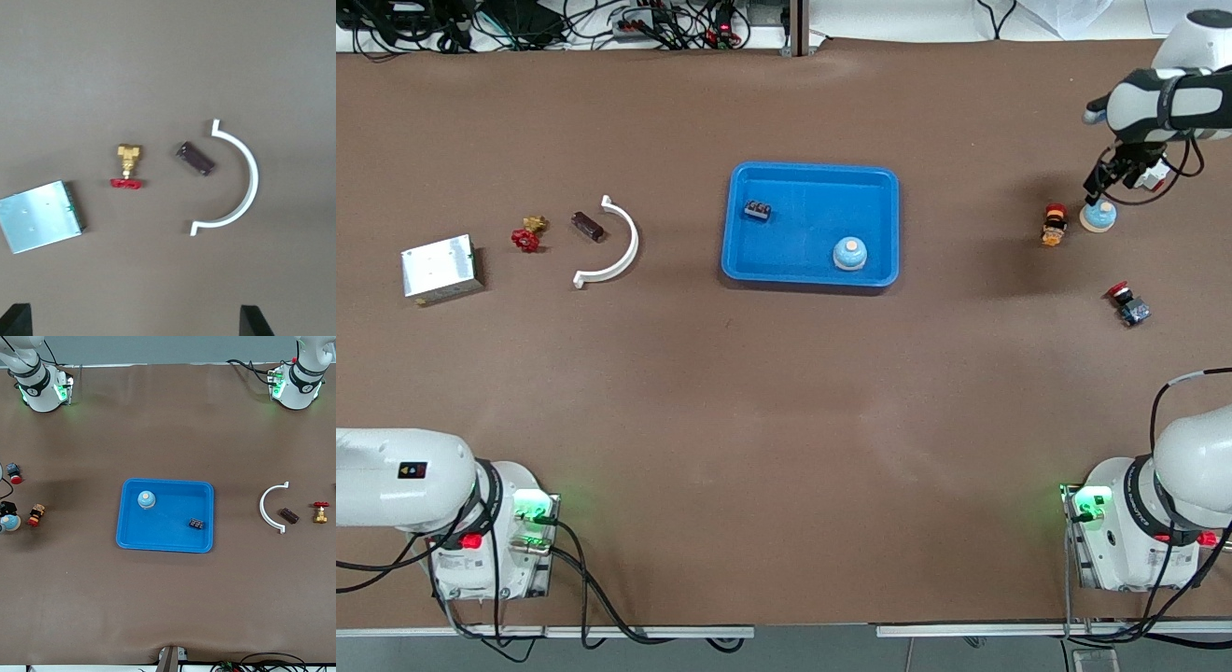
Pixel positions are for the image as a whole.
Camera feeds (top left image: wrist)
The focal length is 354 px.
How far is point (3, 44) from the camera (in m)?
0.577
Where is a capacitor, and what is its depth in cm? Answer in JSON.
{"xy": [195, 158], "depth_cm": 57.5}
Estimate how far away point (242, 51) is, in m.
0.559
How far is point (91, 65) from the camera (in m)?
0.577
